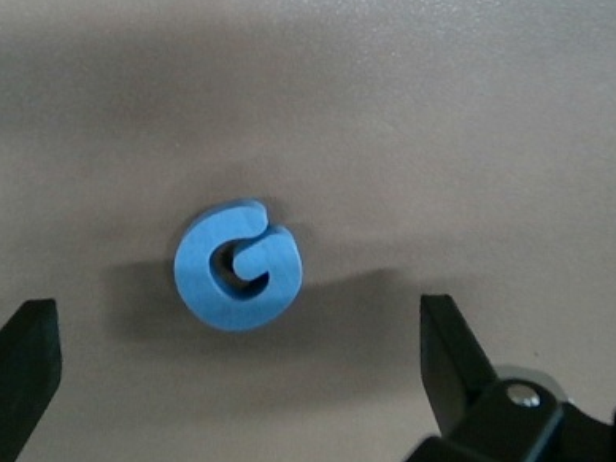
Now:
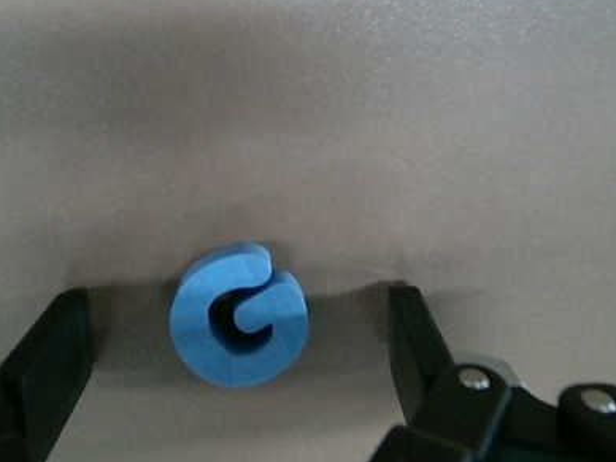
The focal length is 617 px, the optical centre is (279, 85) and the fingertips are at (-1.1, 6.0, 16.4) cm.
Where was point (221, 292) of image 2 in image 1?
[221, 242]
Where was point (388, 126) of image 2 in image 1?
[388, 117]
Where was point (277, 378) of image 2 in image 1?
[273, 325]
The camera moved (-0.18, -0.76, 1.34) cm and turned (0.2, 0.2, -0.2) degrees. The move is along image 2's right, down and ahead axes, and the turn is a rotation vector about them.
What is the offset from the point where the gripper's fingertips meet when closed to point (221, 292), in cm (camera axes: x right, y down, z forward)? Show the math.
In image 1: (221, 242)
Lens distortion: small
Without the rotation = (221, 242) rotated by (-0.2, -0.2, 0.2) degrees = (218, 244)
Parallax in y = 244 - 292 = -48 px
Pixels from centre = 244 - 85 = 159 px
Depth = (focal length * move down - pixels from centre * move ahead) / parallax = (617 * (-0.76) - 159 * 1.34) / (-48) = (-468.92 - 213.06) / (-48) = -681.98 / (-48) = 14.2 cm
Right of the camera = (x - centre x) * depth / focal length = (221 - 279) * 14.2 / 617 = -1.3 cm
Down from the camera = (y - centre y) * depth / focal length = (292 - 85) * 14.2 / 617 = 4.8 cm
From the fingertips = (right, down, depth) - fingertips = (-1.3, 4.8, 14.2) - (-1.1, 6.0, 16.4) = (-0.2, -1.2, -2.2) cm
Between the fingers? maybe
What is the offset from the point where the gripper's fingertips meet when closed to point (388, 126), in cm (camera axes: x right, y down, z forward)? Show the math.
In image 1: (388, 117)
Lens distortion: small
Without the rotation = (388, 117) rotated by (-0.2, -0.2, 0.2) degrees = (386, 120)
Parallax in y = 120 - 126 = -6 px, too small to triangulate
Depth: about 14.5 cm
Right of the camera = (x - centre x) * depth / focal length = (388 - 279) * 14.5 / 617 = 2.6 cm
Down from the camera = (y - centre y) * depth / focal length = (126 - 85) * 14.5 / 617 = 1.0 cm
From the fingertips = (right, down, depth) - fingertips = (2.6, 1.0, 14.5) - (-1.1, 6.0, 16.4) = (3.7, -5.0, -1.9) cm
Between the fingers? no
